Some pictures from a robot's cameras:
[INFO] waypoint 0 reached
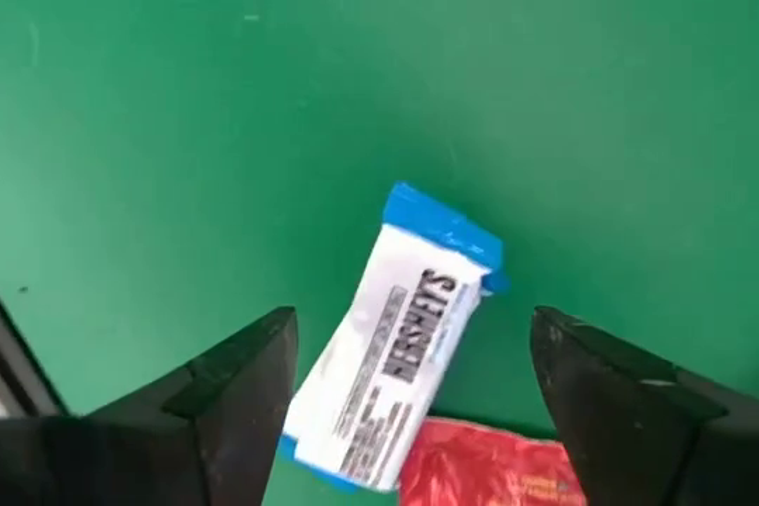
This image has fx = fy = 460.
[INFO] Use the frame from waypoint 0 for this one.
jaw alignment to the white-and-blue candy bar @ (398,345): Left 0.4 cm, down 1.3 cm
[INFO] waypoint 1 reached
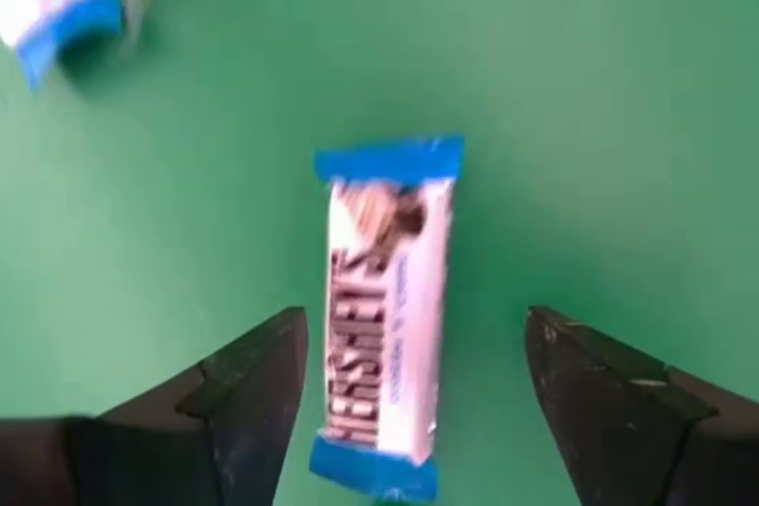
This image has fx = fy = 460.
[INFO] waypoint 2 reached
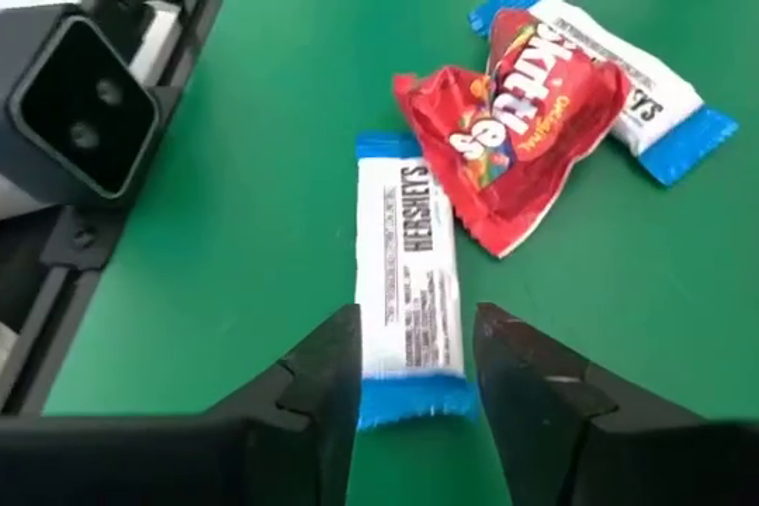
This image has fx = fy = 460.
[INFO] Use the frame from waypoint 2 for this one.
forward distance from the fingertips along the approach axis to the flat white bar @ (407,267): 2.7 cm
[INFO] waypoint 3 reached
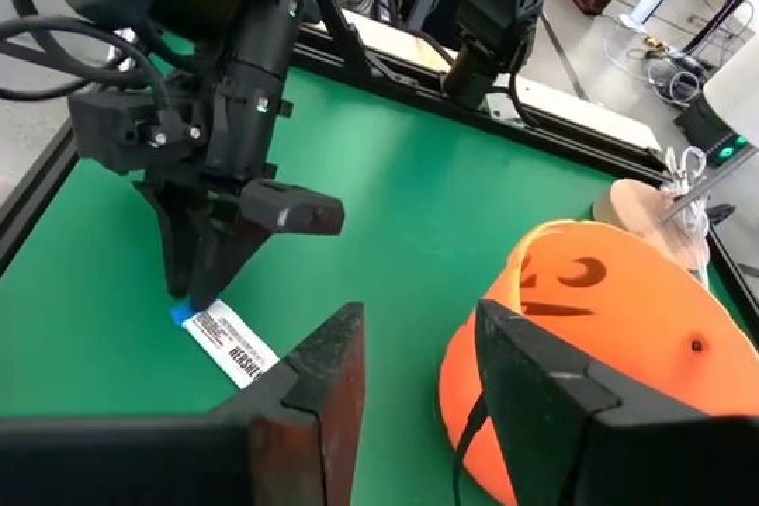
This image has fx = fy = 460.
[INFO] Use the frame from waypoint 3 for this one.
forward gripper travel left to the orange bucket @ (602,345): 20.4 cm
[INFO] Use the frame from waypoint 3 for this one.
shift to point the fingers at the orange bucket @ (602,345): Right 16.4 cm, down 13.5 cm
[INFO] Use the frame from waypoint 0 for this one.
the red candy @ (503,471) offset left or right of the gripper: Right 2.9 cm
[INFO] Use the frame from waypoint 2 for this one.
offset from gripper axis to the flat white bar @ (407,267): Left 0.1 cm, up 0.4 cm
